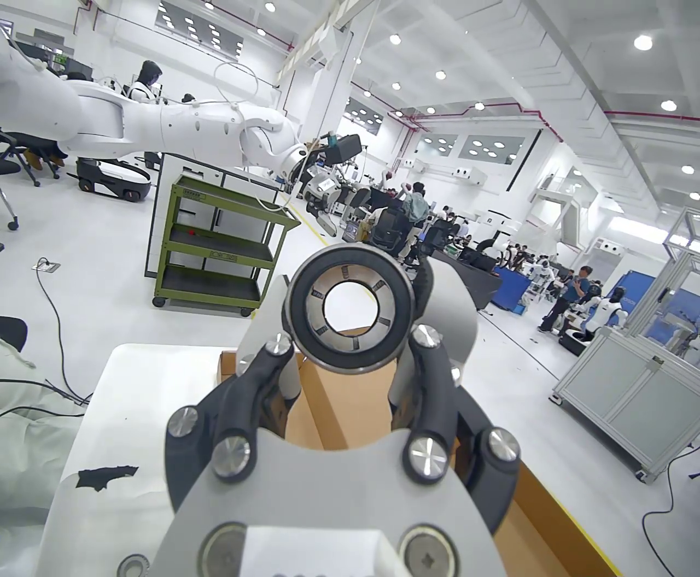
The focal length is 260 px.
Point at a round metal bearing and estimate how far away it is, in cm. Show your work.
Location: (317, 335)
Edges: (338, 372), (360, 244)
Apparent size = sqrt((360 - 338)^2 + (372 - 244)^2) = 130 px
Real size: about 5.1 cm
Distance = focal length * real size / apparent size = 260 * 5.1 / 130 = 10.2 cm
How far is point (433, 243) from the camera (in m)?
3.965
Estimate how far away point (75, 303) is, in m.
1.302
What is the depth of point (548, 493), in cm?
30.8
